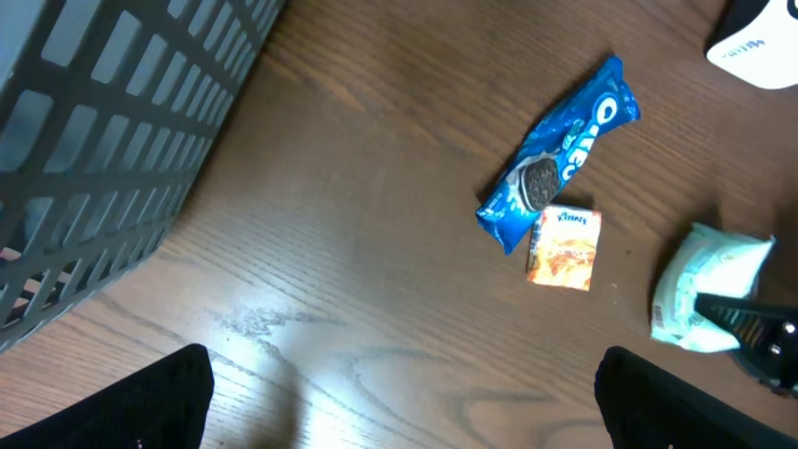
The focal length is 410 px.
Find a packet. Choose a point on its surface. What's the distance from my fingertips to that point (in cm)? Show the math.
Where the fingertips would meet: pixel (397, 368), depth: about 9.5 cm
Packet: pixel (600, 107), depth: about 33.8 cm
Ahead = object depth - fingertip depth = 33.8 - 9.5 = 24.3 cm
Right of the fingertips: about 16.8 cm
Down from the fingertips: about -13.3 cm
Straight-line distance = sqrt(ahead^2 + right^2 + down^2) = sqrt(24.3^2 + 16.8^2 + (-13.3)^2) = 32.4 cm
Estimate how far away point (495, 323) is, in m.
0.390
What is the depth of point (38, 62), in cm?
11.6
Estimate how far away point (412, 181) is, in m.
0.368
